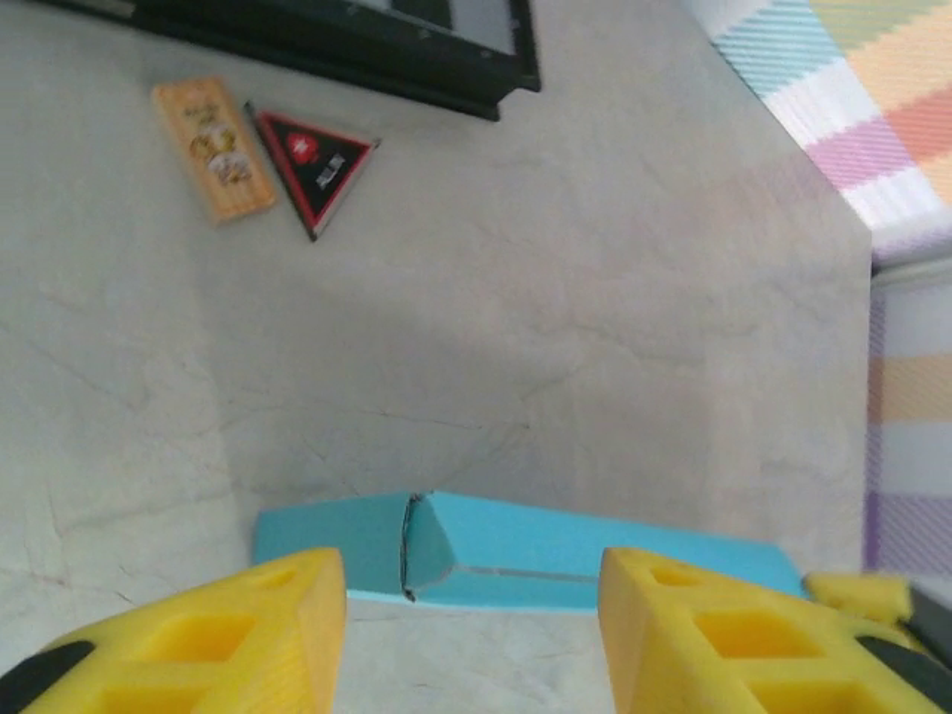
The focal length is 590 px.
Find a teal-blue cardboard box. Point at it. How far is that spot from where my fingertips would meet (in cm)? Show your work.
Where the fingertips would meet: pixel (472, 579), depth ≈ 9.3 cm
Teal-blue cardboard box: pixel (427, 549), depth ≈ 15.0 cm
Forward = object depth - fingertip depth = 15.0 - 9.3 = 5.7 cm
Right of the fingertips ≈ -1.1 cm
Down from the fingertips ≈ 1.4 cm
Straight-line distance = sqrt(forward^2 + right^2 + down^2) = sqrt(5.7^2 + (-1.1)^2 + 1.4^2) = 6.0 cm
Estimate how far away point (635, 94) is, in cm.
46.7
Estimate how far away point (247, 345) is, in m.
0.263
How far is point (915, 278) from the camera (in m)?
0.733
